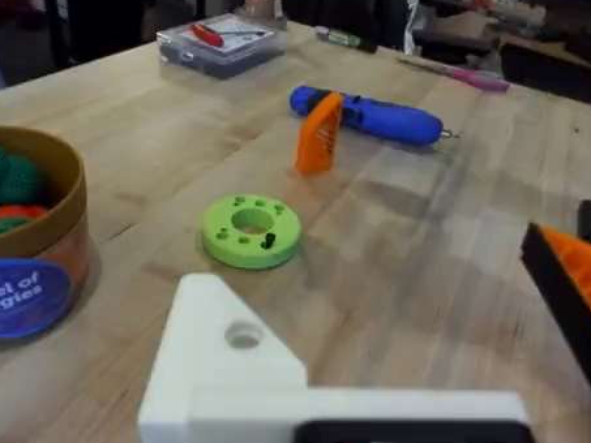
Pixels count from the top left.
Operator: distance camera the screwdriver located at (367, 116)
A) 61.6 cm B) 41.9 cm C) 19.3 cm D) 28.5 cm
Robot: A
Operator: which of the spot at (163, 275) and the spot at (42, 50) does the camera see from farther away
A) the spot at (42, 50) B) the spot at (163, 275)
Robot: A
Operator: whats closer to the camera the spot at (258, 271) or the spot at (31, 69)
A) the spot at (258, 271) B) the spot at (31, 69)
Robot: A
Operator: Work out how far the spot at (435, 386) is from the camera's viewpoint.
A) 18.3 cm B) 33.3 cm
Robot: B
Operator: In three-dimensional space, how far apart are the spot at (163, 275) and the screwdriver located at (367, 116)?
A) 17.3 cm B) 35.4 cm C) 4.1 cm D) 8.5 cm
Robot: B
